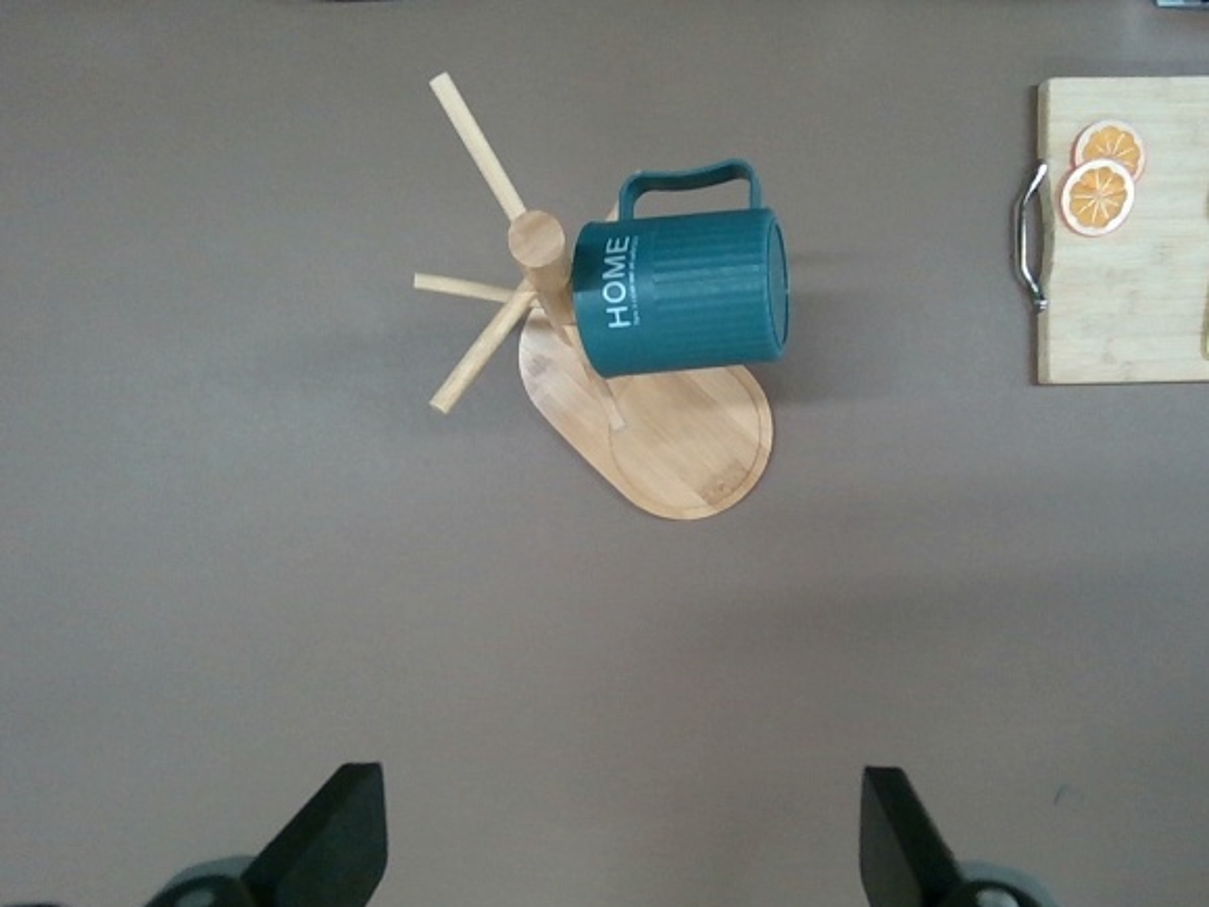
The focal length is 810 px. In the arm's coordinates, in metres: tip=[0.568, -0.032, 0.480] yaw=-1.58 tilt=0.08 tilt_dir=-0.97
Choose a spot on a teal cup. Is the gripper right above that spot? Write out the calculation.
Teal cup: pixel (678, 292)
Spot straight below the gripper: (620, 563)
Error right in the picture ≈ 0.030 m
Error up in the picture ≈ 0.156 m
Picture right, in the arm's axes = (cos(yaw), sin(yaw)) = (cos(-1.58), sin(-1.58)) = (-0.009, -1.000)
Picture up, in the arm's axes = (-sin(yaw), cos(yaw)) = (1.000, -0.009)
Move = error right × picture right + error up × picture up = 0.030 × (-0.009, -1.000) + 0.156 × (1.000, -0.009) = (0.156, -0.031) m
Goal = tip + move = (0.568, -0.032) + (0.156, -0.031) = (0.724, -0.063) m
Length of the move = √(0.156² + (-0.031)²) = 0.159 m
Lined up (within 0.02 m)? 0.159 ≥ 0.02, so no
